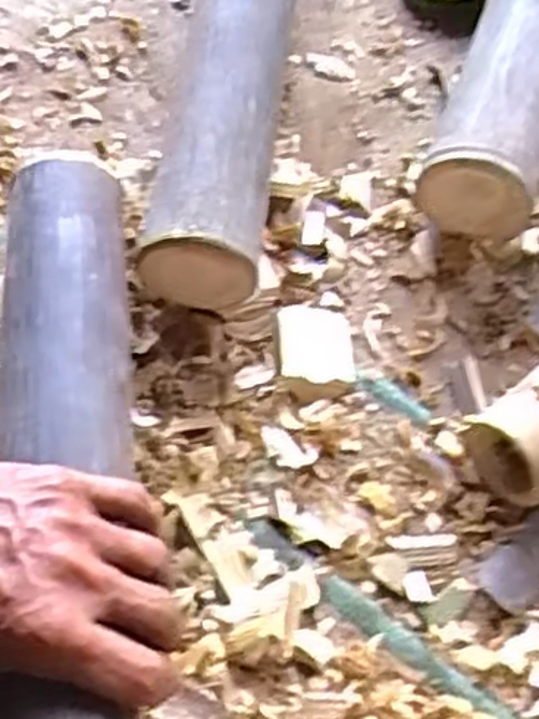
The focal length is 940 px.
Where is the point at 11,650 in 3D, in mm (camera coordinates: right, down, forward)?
(-107, 118, 393)

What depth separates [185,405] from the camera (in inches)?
22.75

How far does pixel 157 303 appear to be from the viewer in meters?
0.60

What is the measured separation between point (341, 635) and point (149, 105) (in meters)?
0.41

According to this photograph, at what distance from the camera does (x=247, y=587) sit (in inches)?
20.84

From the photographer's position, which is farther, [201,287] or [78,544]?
[201,287]

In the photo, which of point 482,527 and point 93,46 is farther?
point 93,46

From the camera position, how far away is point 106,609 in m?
0.41

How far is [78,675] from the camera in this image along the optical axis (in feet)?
1.30

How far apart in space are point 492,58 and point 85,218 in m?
0.32

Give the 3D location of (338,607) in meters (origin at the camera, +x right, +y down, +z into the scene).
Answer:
(0.036, 0.132, 0.533)

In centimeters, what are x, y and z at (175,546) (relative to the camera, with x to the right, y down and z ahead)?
(-5.3, 10.2, 53.1)

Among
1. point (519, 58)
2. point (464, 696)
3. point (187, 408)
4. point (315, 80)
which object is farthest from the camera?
point (315, 80)

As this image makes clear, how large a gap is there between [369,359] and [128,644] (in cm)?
27.0

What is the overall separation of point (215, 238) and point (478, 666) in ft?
0.88

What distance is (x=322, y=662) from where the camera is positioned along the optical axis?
0.52 metres

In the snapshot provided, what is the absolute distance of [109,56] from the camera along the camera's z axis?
712 mm

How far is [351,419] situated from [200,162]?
183 millimetres

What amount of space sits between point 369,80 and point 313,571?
394 mm

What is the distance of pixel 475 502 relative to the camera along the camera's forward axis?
22.50 inches

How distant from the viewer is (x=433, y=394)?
0.61 m

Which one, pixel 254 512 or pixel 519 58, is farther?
pixel 519 58

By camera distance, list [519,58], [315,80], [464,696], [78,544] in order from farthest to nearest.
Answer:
1. [315,80]
2. [519,58]
3. [464,696]
4. [78,544]
